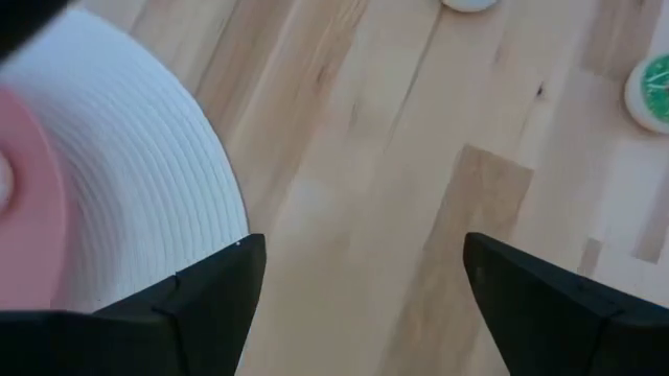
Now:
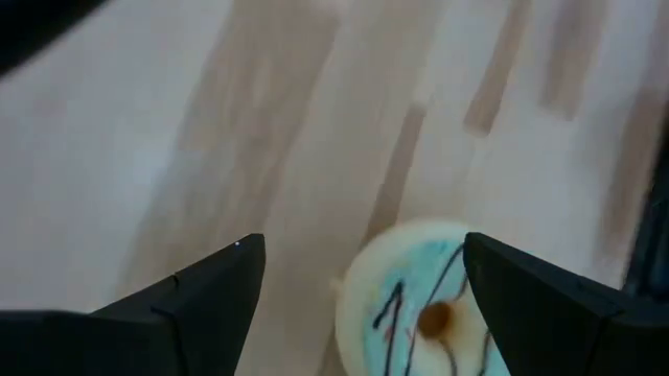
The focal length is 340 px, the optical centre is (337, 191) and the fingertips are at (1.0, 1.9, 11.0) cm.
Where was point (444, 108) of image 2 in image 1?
[617, 241]
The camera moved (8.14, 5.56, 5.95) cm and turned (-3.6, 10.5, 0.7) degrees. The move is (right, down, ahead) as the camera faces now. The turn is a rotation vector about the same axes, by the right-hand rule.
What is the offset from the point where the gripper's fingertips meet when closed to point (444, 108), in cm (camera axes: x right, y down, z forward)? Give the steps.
Match in image 1: (617, 241)
Lens distortion: small
With the camera's turn undone = (617, 241) rotated by (3.6, -10.5, -0.7) degrees = (524, 212)
Disparity in y = 212 − 108 = 104 px
Pixels from centre = 212 − 191 = 21 px
Depth = (focal length × move down − pixels from centre × move ahead) / disparity = (340 × 5.56 − 21 × 5.95) / 104 = (1890.4 − 124.95) / 104 = 1765.45 / 104 = 17.0 cm
Right of the camera = (x − centre x) × depth / focal length = (444 − 337) × 17.0 / 340 = 5.3 cm
Down from the camera = (y − centre y) × depth / focal length = (108 − 191) × 17.0 / 340 = -4.2 cm
From the fingertips = (right, down, depth) − fingertips = (5.3, -4.2, 17.0) − (1.0, 1.9, 11.0) = (4.3, -6.1, 6.0) cm
Between the fingers? no
